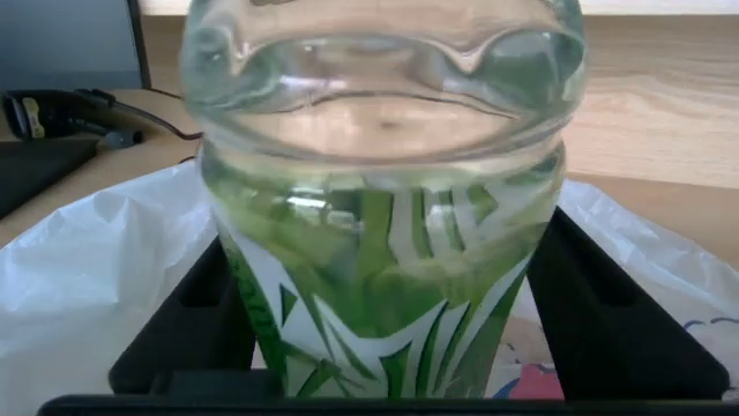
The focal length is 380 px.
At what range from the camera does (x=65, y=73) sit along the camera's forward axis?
34.8 cm

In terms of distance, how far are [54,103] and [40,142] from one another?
64 millimetres

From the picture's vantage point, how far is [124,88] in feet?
1.164

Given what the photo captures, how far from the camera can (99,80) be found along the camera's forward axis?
0.351 meters

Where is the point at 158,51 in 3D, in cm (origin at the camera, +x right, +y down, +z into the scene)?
(-25.5, -18.9, 46.3)

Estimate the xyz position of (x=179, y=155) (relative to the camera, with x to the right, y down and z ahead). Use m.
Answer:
(-0.235, -0.064, 0.474)

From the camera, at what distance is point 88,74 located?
349 mm

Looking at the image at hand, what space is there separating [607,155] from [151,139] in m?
0.558

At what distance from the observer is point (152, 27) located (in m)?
0.443

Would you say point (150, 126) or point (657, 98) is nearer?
point (657, 98)

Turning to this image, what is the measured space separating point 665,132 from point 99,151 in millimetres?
643

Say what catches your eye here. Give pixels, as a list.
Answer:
- bag [103,255]
- bottle [387,231]

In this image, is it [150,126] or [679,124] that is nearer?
[679,124]

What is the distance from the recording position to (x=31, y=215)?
0.365m

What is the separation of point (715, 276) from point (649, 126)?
10.32 inches

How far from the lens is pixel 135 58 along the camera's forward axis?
347mm

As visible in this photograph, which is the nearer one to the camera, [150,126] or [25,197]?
[25,197]

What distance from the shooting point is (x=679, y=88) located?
35.2 centimetres
